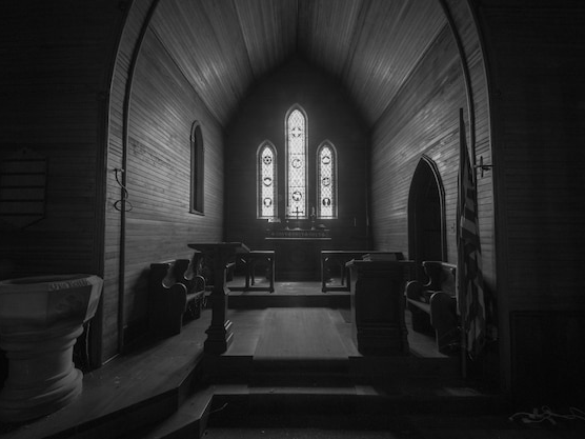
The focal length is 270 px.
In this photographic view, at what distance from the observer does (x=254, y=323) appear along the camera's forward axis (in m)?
3.89

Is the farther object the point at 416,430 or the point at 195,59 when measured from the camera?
the point at 195,59

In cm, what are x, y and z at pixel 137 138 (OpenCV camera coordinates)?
(-202, -106, 357)

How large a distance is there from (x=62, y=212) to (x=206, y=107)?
426 cm

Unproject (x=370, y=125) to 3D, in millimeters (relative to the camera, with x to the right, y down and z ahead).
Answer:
(2184, -2606, 7448)

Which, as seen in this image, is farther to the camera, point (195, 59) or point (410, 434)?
point (195, 59)

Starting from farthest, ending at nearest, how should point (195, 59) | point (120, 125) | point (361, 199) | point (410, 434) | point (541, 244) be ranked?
1. point (361, 199)
2. point (195, 59)
3. point (120, 125)
4. point (541, 244)
5. point (410, 434)

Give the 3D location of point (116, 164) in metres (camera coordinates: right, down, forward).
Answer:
(-2.00, -0.62, 3.12)

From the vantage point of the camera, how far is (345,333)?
138 inches

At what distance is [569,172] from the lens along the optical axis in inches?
103

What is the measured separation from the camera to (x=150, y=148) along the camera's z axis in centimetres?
391

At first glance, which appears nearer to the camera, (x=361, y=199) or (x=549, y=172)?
(x=549, y=172)

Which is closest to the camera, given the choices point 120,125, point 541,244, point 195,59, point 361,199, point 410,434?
point 410,434

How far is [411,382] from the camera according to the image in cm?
264

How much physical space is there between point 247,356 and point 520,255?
291 centimetres

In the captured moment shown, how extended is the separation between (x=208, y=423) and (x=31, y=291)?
5.80 feet

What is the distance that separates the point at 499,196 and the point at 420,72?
2812 mm

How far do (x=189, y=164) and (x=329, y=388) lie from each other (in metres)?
4.59

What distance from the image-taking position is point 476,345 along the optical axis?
2506mm

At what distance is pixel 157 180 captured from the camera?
407 centimetres

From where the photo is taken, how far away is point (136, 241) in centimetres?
346

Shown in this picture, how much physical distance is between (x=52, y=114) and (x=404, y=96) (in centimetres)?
534

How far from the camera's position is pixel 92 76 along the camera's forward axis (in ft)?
9.89
